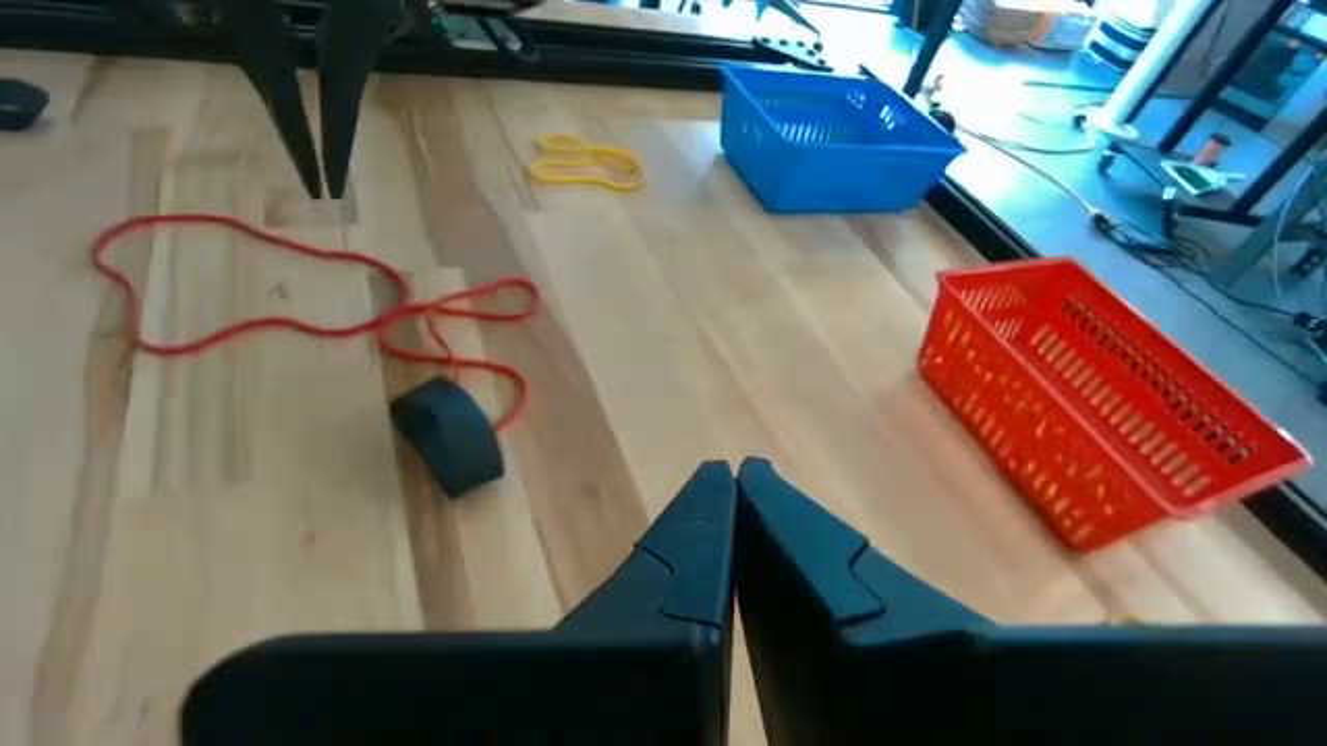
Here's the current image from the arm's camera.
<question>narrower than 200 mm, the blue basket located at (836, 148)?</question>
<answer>Yes</answer>
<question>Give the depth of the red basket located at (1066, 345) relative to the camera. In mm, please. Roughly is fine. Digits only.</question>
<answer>388</answer>
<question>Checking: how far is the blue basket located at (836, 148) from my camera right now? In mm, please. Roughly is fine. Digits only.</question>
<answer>421</answer>
